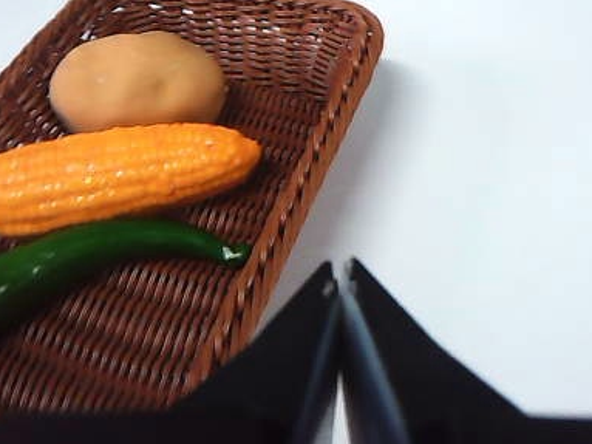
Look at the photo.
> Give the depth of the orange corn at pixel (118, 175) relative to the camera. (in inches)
13.4 inches
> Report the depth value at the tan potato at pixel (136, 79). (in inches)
14.1 inches
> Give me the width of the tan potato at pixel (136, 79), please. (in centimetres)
4.8 centimetres
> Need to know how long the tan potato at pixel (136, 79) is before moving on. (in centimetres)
9.0 centimetres
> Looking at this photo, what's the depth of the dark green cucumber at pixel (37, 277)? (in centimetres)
32.2 centimetres
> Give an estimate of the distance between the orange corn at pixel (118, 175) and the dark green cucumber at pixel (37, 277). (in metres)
0.058 metres
